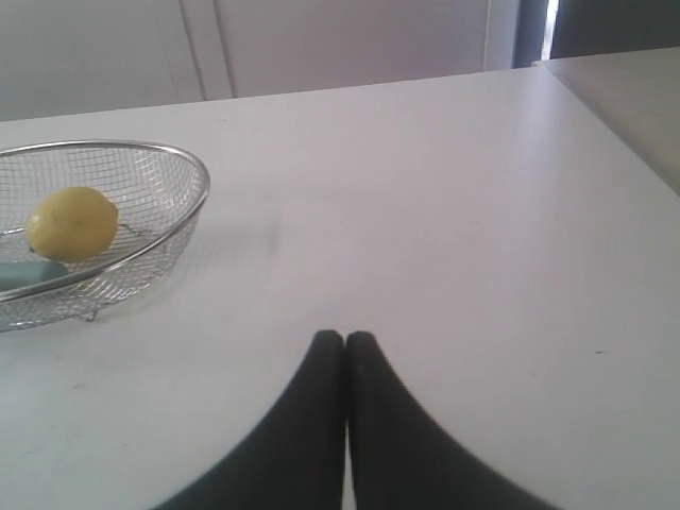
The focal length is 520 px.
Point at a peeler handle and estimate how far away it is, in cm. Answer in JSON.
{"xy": [30, 275], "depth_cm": 40.1}
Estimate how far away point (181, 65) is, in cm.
100.7
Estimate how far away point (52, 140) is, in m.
0.639
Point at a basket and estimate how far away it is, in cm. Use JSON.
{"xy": [198, 197], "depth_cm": 39.9}
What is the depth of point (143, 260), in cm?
37.3
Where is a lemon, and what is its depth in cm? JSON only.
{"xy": [73, 223], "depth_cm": 41.1}
